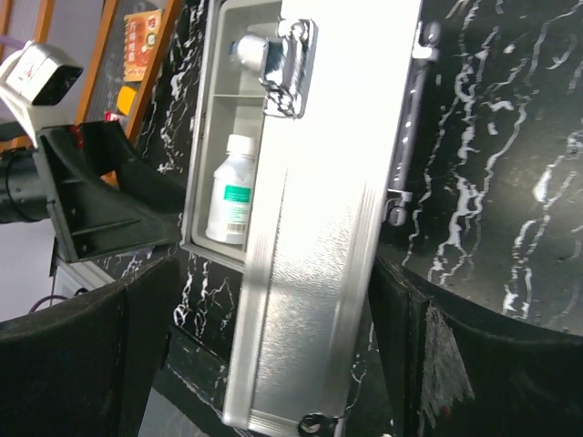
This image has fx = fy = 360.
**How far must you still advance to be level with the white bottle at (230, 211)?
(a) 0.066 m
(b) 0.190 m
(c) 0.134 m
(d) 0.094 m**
c

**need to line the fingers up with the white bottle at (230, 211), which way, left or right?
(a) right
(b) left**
b

